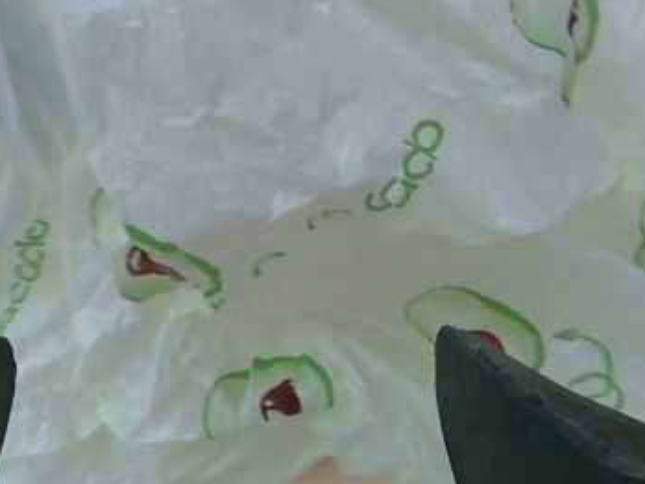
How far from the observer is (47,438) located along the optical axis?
0.233 meters

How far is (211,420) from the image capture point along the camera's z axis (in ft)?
0.792

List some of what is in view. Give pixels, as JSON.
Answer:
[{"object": "bag", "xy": [337, 139]}]

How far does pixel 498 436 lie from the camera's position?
11.7 centimetres

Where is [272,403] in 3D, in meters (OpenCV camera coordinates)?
(-0.017, 0.055, 0.246)

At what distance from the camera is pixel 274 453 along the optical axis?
10.35 inches

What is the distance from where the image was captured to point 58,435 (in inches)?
9.20

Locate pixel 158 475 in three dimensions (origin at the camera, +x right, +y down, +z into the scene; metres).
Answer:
(-0.057, 0.081, 0.247)

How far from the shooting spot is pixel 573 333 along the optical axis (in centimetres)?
27.9

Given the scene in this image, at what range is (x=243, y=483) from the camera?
267 millimetres

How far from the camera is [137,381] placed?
23.4cm
